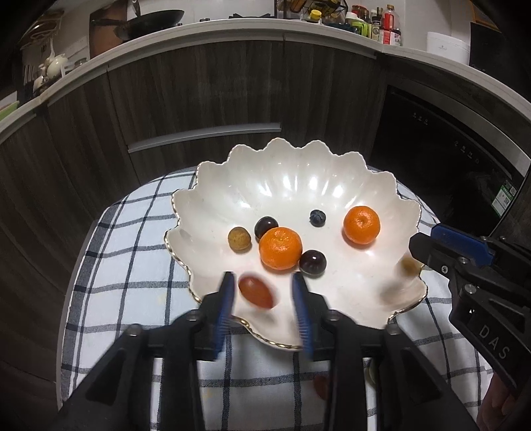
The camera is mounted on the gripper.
> what's the camera-frame offset from the small brown round fruit at (238, 238) to the dark purple grape at (312, 262) (left/right, up/down, forward/back)?
A: left by 7 cm, down by 2 cm, back by 2 cm B: right by 7 cm, down by 2 cm, back by 2 cm C: left by 7 cm, up by 2 cm, back by 2 cm D: right by 7 cm, up by 2 cm, back by 2 cm
B
> The small brown round fruit at (238, 238) narrower than 6 cm?
A: Yes B: No
A
